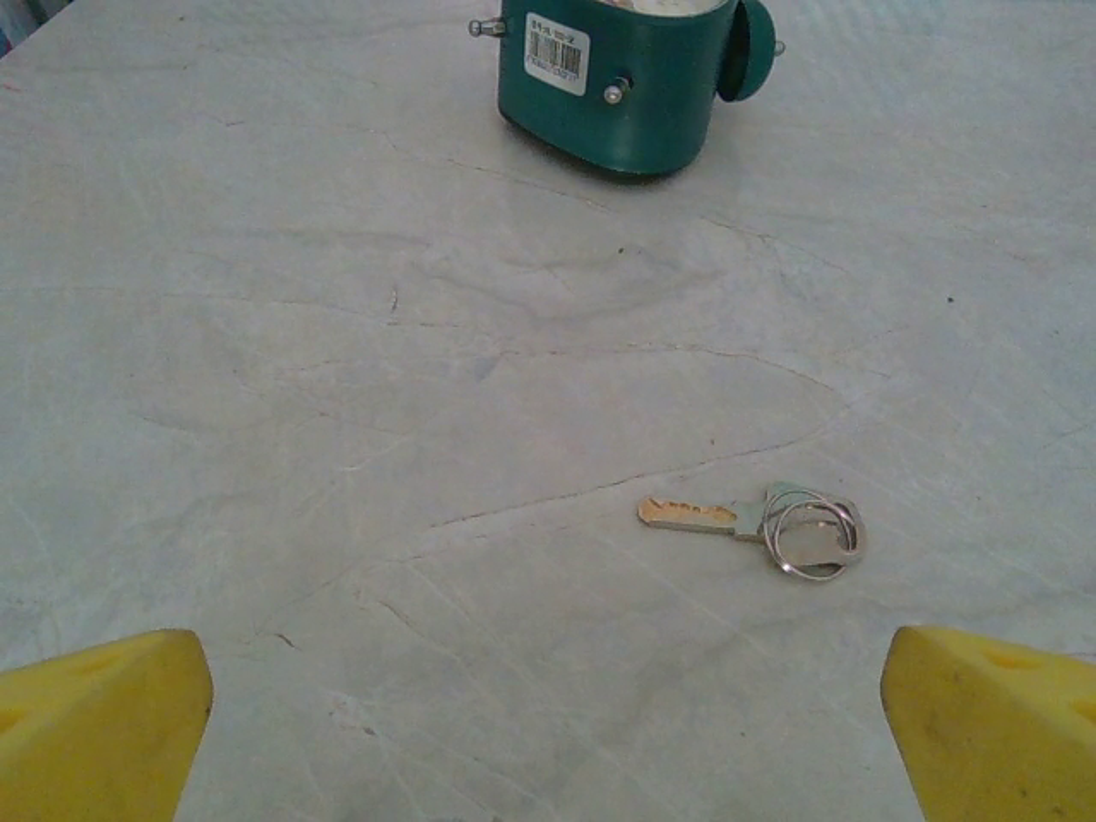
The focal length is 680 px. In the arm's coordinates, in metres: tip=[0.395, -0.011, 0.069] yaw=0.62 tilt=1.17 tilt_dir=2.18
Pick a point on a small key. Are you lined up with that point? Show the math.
Small key: at (809, 530)
Spot straight below the gripper: (537, 762)
Error right in the picture ≈ 0.066 m
Error up in the picture ≈ 0.051 m
Picture right, in the arm's axes = (cos(yaw), sin(yaw)) = (cos(0.62), sin(0.62)) = (0.814, 0.581)
Picture up, in the arm's axes = (-sin(yaw), cos(yaw)) = (-0.581, 0.814)
Move = error right · picture right + error up · picture up = 0.066 · (0.814, 0.581) + 0.051 · (-0.581, 0.814) = (0.024, 0.080) m
Target = tip + move = (0.395, -0.011) + (0.024, 0.080) = (0.419, 0.069) m
Length of the move = √(0.024² + 0.080²) = 0.084 m
Lined up (within 0.02 m)? 0.084 ≥ 0.02, so no
